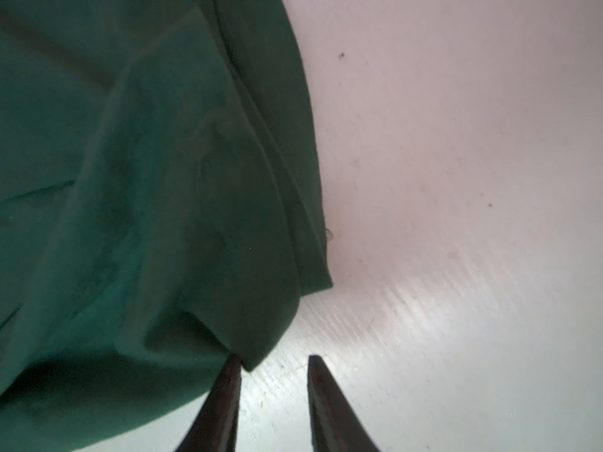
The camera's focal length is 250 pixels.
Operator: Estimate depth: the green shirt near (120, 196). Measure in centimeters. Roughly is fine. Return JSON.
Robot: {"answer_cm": 10}
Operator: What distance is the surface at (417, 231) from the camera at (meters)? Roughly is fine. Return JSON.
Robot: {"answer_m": 0.12}
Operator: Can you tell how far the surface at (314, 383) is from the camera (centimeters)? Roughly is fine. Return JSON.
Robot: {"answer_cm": 8}
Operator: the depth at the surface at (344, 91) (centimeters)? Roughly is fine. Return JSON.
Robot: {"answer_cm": 11}
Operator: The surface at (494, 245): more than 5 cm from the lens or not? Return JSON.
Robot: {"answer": true}
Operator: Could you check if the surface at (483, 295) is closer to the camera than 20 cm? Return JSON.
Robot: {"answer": true}
